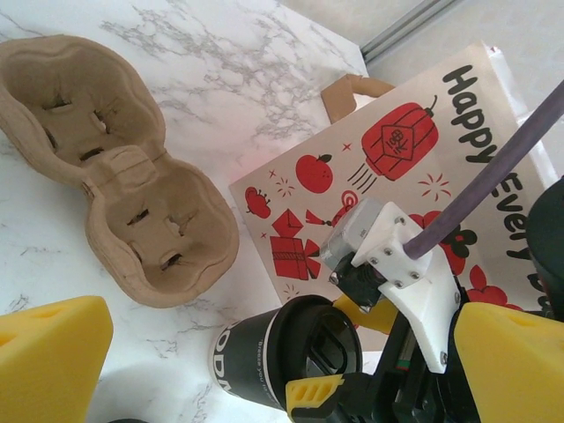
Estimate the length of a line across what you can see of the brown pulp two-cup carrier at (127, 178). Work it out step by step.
Real span ≈ 21.5 cm
Endpoints: (22, 39), (209, 287)
Apparent span = √((209 - 22)² + (287 - 39)²) = 311 px
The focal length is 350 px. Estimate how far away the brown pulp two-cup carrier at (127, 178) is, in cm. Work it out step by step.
Depth = focal length × real span / apparent span = 350 × 21.5 / 311 = 24.2 cm
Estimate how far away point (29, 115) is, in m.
0.221
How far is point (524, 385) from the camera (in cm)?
7.0
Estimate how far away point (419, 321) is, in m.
0.150
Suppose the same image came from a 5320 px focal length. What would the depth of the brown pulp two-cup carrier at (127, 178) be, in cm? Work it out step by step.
Depth = focal length × real span / apparent span = 5320 × 21.5 / 311 = 367.8 cm
